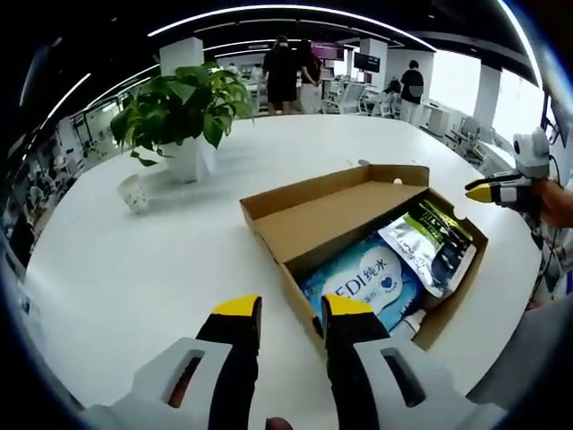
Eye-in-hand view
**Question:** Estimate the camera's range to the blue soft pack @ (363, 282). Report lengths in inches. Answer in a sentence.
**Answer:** In this image, the depth of the blue soft pack @ (363, 282) is roughly 8.0 inches.

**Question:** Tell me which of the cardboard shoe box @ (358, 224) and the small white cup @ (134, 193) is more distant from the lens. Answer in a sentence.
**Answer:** Comparing the cardboard shoe box @ (358, 224) with the small white cup @ (134, 193), the object at greater depth is the small white cup.

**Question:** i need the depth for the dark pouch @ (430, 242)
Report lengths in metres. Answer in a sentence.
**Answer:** In this image, the depth of the dark pouch @ (430, 242) is roughly 0.207 metres.

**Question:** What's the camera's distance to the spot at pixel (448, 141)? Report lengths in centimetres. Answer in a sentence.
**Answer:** The range from the camera to the spot at pixel (448, 141) is 317.2 centimetres.

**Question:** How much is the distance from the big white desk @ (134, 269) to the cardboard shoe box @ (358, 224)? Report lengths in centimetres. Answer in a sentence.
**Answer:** Between the big white desk @ (134, 269) and the cardboard shoe box @ (358, 224), the distance is 38.4 centimetres.

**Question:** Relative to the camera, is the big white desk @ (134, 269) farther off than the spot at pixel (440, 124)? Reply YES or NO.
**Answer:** NO

